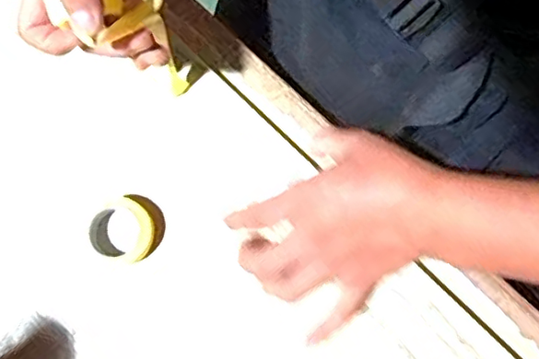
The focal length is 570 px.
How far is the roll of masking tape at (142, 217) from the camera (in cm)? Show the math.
Edge pixels: (89, 228), (165, 228)
Real span ≈ 6.0 cm
Span in pixels = 165 − 89 = 76 px
Distance = focal length × real span / span in pixels = 570 × 6.0 / 76 = 45.0 cm
